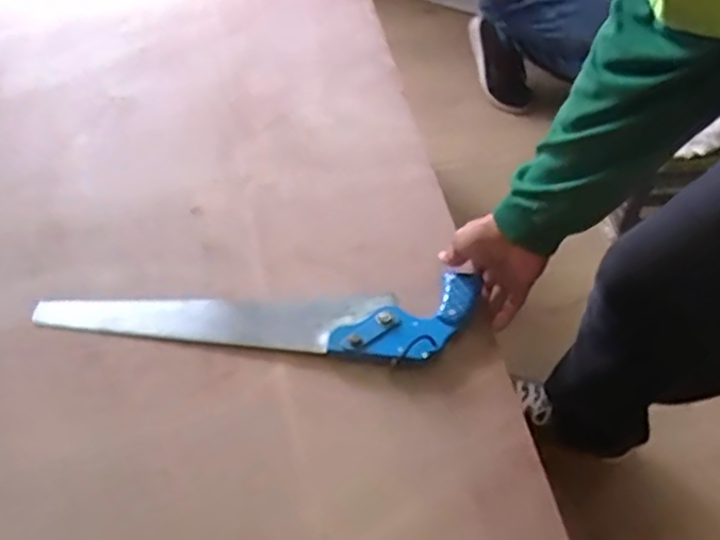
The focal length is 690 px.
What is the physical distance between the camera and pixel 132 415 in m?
0.699

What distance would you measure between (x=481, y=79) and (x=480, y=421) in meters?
1.030

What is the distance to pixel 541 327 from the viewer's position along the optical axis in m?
1.276

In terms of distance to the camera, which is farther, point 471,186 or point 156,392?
point 471,186

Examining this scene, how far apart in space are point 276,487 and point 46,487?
223mm

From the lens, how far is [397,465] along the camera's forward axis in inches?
26.50

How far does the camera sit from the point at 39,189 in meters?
0.876

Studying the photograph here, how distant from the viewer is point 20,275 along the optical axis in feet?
2.640

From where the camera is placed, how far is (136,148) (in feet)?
3.080

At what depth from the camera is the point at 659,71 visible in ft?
1.507

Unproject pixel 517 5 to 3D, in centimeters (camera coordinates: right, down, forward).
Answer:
(30.6, -51.5, 136.0)

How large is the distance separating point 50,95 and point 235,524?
70.5cm

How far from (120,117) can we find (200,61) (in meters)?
0.155

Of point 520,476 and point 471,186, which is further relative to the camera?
point 471,186

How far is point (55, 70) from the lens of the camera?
103.7cm

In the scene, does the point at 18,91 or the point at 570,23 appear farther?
the point at 570,23

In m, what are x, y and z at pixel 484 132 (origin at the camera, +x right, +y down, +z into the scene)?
(0.262, -0.290, 1.470)

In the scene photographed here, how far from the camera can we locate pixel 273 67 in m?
1.022

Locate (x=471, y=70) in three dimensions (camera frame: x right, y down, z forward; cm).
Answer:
(24.6, -44.1, 154.0)

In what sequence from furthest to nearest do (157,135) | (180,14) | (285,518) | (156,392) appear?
(180,14) → (157,135) → (156,392) → (285,518)

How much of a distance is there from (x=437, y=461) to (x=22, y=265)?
1.743 ft

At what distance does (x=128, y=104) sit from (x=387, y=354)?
1.823 feet

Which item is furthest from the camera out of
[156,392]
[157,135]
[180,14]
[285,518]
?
[180,14]
